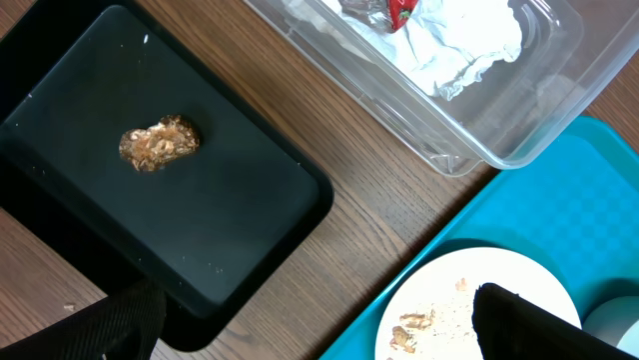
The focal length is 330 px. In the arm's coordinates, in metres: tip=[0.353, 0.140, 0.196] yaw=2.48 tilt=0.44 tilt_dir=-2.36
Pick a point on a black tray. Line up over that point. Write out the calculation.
Black tray: at (196, 226)
Where the gripper would land: (306, 213)
Offset right in the picture ~ -0.100 m
Offset up in the picture ~ -0.013 m
Picture right, in the arm's axes = (cos(yaw), sin(yaw)) = (cos(2.48), sin(2.48)) = (-0.789, 0.614)
Picture up, in the arm's axes = (-sin(yaw), cos(yaw)) = (-0.614, -0.789)
Move = offset right * picture right + offset up * picture up = -0.100 * (-0.789, 0.614) + (-0.013) * (-0.614, -0.789) = (0.087, -0.051) m
Goal = tip + move = (0.353, 0.140) + (0.087, -0.051) = (0.440, 0.089) m
Distance to move = sqrt(0.087**2 + (-0.051)**2) = 0.101 m
Lined up before the move (within 0.02 m)? 0.101 >= 0.02, so no
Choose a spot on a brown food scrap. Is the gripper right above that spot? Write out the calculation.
Brown food scrap: at (152, 146)
Where the gripper would land: (306, 213)
Offset right in the picture ~ -0.130 m
Offset up in the picture ~ 0.057 m
Picture right, in the arm's axes = (cos(yaw), sin(yaw)) = (cos(2.48), sin(2.48)) = (-0.789, 0.614)
Picture up, in the arm's axes = (-sin(yaw), cos(yaw)) = (-0.614, -0.789)
Move = offset right * picture right + offset up * picture up = -0.130 * (-0.789, 0.614) + 0.057 * (-0.614, -0.789) = (0.068, -0.125) m
Goal = tip + move = (0.353, 0.140) + (0.068, -0.125) = (0.421, 0.015) m
Distance to move = sqrt(0.068**2 + (-0.125)**2) = 0.142 m
Lined up (within 0.02 m)? 0.142 >= 0.02, so no
